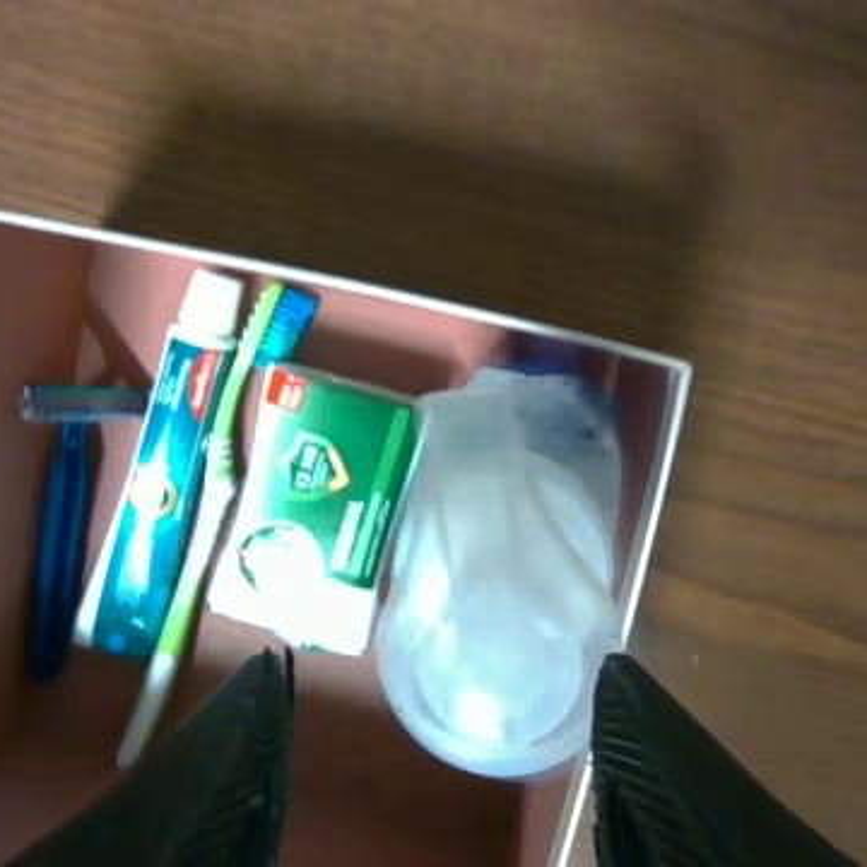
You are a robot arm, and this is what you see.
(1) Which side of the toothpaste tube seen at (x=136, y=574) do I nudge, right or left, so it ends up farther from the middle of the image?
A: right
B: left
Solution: A
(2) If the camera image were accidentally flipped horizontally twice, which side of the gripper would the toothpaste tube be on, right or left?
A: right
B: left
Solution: B
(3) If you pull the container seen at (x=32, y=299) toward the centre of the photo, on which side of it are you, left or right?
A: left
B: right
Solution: B
